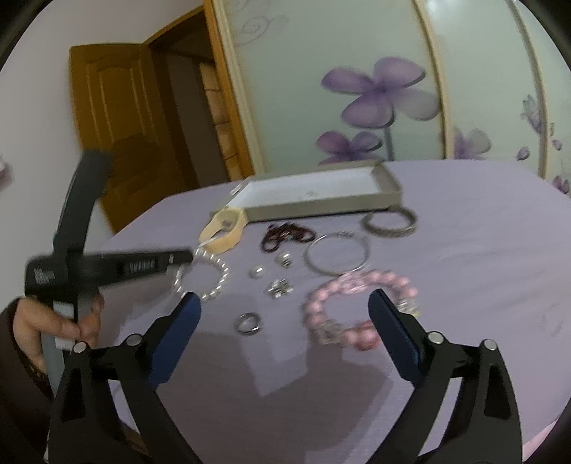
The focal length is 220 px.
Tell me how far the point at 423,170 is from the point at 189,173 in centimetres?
191.4

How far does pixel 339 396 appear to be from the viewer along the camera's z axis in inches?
3.99

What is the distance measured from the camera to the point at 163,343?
0.220 ft

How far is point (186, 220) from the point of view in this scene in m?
0.417

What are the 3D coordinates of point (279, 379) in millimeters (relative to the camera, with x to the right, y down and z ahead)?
(-3, 97, 121)

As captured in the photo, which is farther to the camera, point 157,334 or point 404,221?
point 404,221

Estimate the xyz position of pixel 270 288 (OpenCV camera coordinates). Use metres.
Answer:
(-0.014, 0.052, 0.200)

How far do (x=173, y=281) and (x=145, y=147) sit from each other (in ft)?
5.082

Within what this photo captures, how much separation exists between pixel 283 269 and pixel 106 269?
0.164 meters

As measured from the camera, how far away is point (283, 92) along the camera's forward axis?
2.372ft

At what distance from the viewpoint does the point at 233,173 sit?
2.915m

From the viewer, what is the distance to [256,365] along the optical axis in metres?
0.133

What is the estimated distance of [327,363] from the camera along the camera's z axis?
0.124 meters

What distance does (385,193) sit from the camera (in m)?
0.261

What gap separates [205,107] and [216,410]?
282.3 cm

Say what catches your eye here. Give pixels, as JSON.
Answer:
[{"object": "small ring", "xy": [248, 323]}]

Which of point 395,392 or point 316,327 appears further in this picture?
point 316,327

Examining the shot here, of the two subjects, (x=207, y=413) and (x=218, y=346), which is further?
(x=218, y=346)
